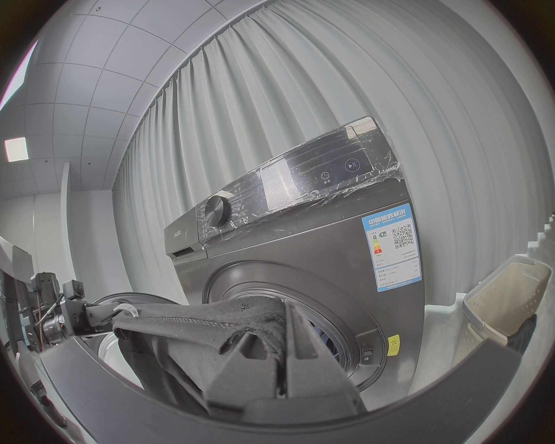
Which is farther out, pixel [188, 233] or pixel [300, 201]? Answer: Pixel [188, 233]
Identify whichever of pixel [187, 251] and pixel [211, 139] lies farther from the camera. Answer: Pixel [211, 139]
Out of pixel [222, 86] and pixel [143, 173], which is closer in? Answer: Pixel [222, 86]
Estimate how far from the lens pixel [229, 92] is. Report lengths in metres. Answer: 0.857 meters
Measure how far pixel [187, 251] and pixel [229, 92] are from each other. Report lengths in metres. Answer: 1.142 meters
